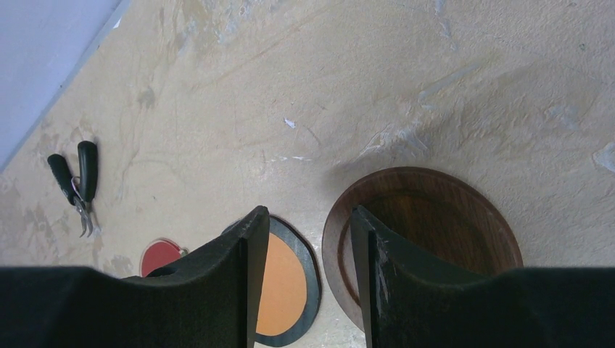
- What's the distance to the yellow coaster near (x=286, y=283) from the camera position, in inches? Tell me briefly.
- Maybe 7.4 in.
- What's the distance to point (x=282, y=98) from the camera position, in inches? Tell me briefly.
- Maybe 6.9 in.
- What's the distance to the dark brown coaster near (x=435, y=225) from the camera position, in inches? Tell me briefly.
- Maybe 5.3 in.
- What's the distance to point (x=483, y=88) from the camera position, in inches? Tell me briefly.
- Maybe 4.9 in.
- What's the distance to point (x=522, y=175) from the camera position, in inches? Tell me briefly.
- Maybe 4.8 in.
- What's the distance to point (x=283, y=233) from the camera position, in inches? Tell me briefly.
- Maybe 7.3 in.
- need distance the dark brown coaster near (x=435, y=225) to point (x=67, y=83)
Measure in inches. Tell me briefly.
- Around 14.1 in, point to point.
